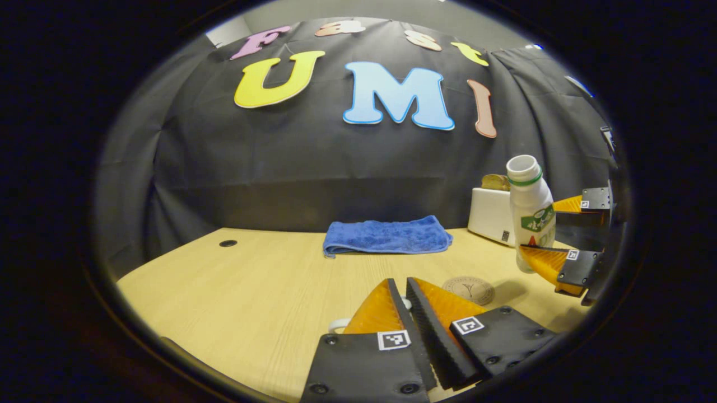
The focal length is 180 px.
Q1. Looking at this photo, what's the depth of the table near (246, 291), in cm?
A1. around 22.9 cm

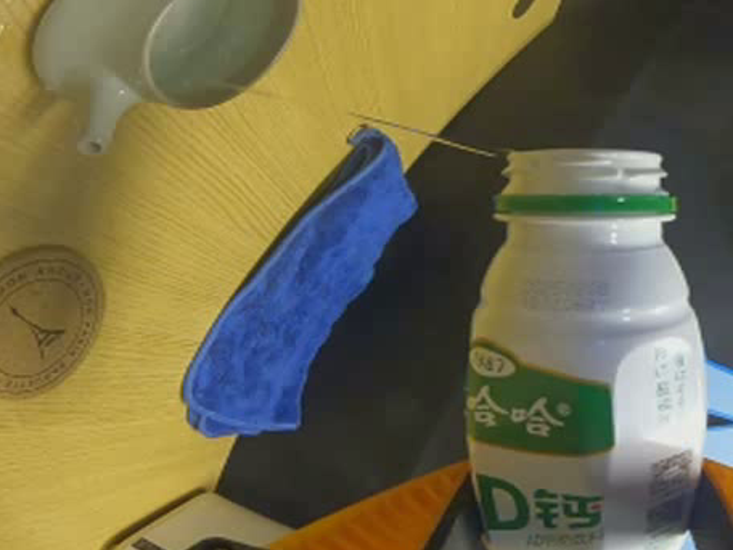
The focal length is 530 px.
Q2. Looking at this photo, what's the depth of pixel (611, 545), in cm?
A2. around 9.8 cm

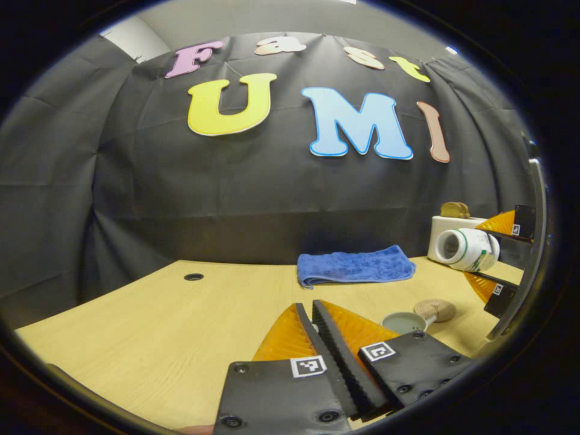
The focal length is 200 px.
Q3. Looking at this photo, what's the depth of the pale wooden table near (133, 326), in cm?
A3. around 19.4 cm

